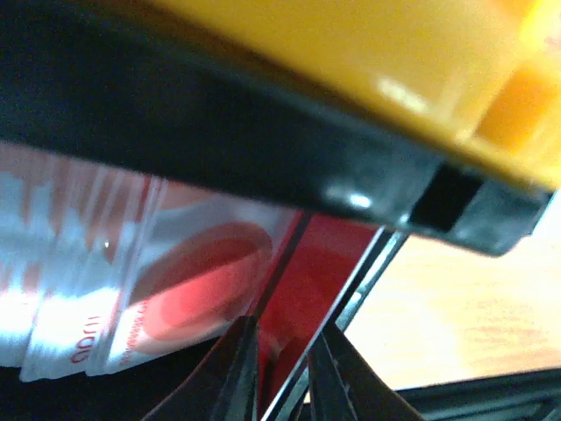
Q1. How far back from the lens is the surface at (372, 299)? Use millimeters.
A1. 173 mm

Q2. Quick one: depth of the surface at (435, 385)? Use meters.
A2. 0.249 m

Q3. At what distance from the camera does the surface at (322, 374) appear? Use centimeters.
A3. 6.6 cm

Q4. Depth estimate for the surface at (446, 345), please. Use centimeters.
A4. 22.2 cm

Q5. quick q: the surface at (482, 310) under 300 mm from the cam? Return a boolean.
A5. True

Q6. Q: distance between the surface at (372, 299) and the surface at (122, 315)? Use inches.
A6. 4.8 in

